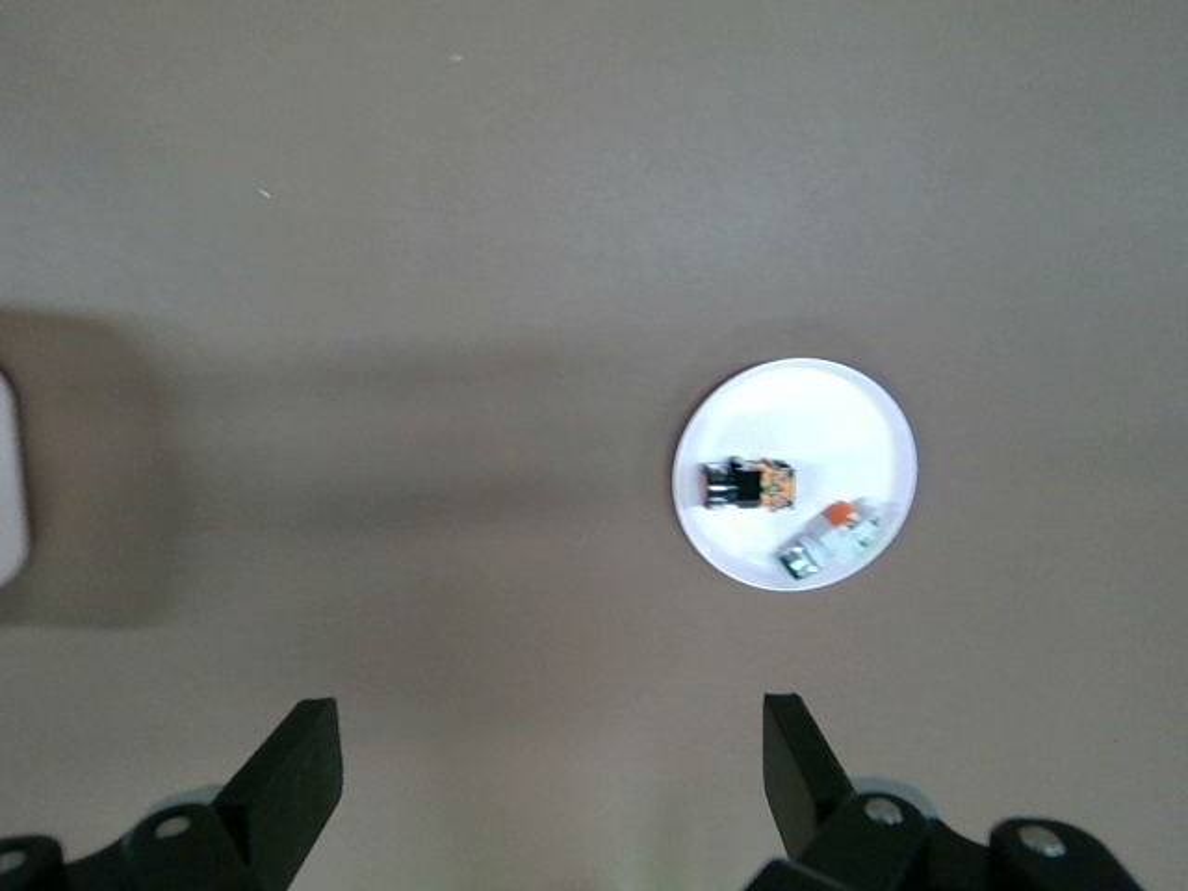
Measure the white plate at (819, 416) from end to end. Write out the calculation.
Real size ≈ 18.7 cm
Opposite edges: (672, 475), (916, 475)
Size in pixels = 916 − 672 = 244 px
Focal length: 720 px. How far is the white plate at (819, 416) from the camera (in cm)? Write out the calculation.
Distance = focal length × real size ÷ size in pixels = 720 × 18.7 ÷ 244 = 55.2 cm
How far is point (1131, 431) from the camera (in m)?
0.557
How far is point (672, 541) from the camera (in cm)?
57.8
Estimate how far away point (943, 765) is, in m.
0.625
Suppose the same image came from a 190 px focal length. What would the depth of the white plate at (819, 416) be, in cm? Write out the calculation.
Distance = focal length × real size ÷ size in pixels = 190 × 18.7 ÷ 244 = 14.6 cm
